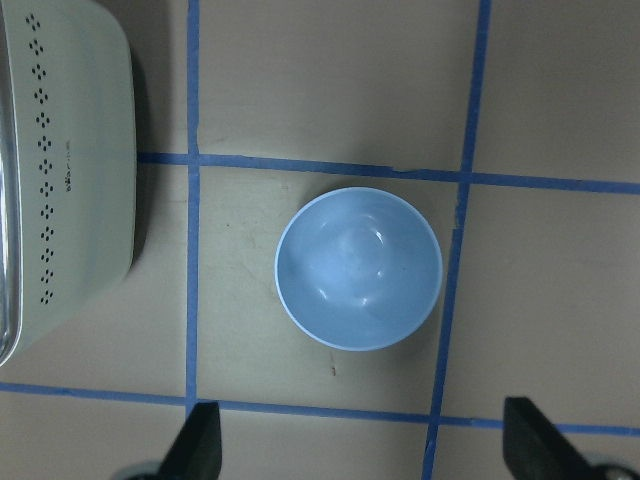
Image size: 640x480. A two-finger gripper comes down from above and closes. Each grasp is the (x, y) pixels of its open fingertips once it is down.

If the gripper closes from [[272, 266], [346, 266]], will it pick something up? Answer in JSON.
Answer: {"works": true}

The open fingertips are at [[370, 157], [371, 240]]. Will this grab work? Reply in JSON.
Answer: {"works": true}

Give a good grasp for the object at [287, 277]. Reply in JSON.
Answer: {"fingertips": [[326, 351], [355, 259]]}

